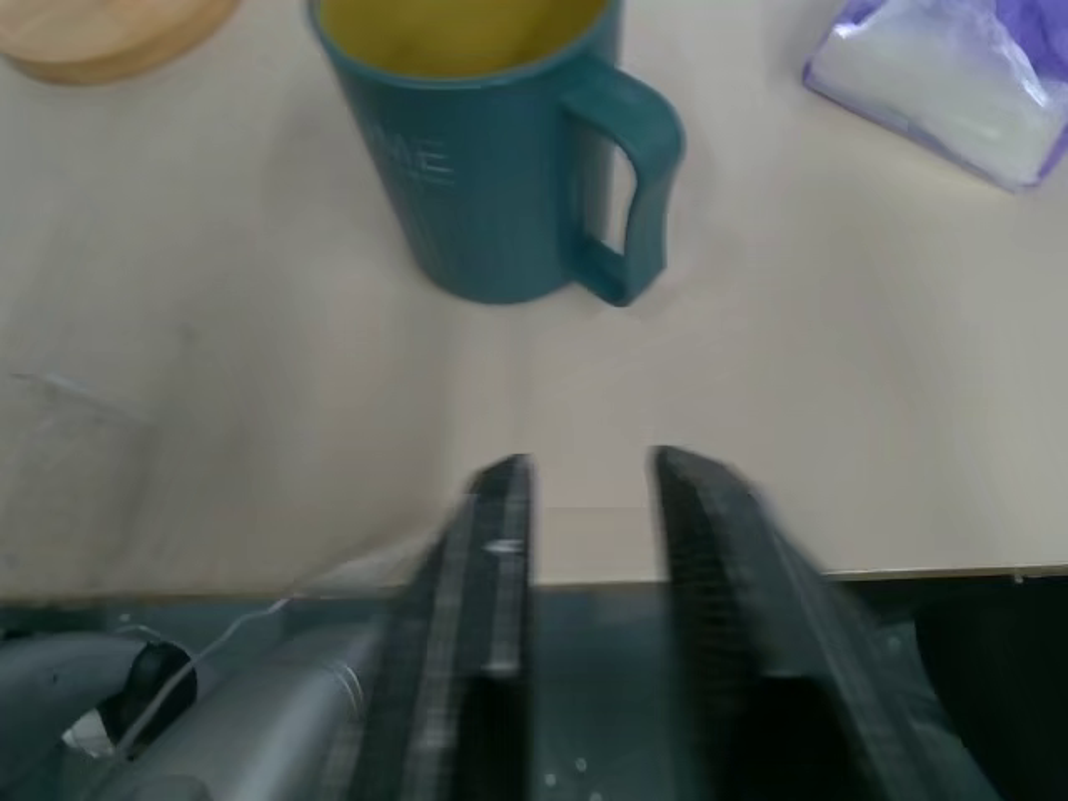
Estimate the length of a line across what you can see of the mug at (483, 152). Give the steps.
True size ≈ 8.4 cm
Opposite edges: (371, 152), (681, 152)
Size in pixels = 681 − 371 = 310 px
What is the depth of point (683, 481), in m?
0.085
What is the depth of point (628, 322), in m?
0.215
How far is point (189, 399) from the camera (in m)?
0.223
